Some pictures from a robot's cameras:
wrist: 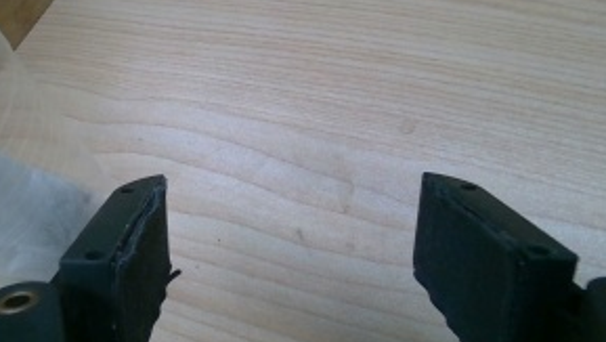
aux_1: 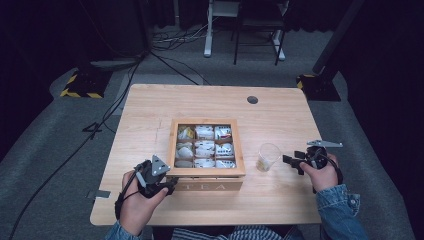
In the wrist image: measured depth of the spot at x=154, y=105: 0.181 meters
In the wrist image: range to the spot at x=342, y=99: 0.170 meters
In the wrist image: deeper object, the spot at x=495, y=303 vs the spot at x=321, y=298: the spot at x=321, y=298
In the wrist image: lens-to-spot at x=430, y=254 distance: 0.096 meters
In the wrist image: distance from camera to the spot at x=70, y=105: 0.188 meters
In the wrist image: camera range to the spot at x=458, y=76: 0.169 meters
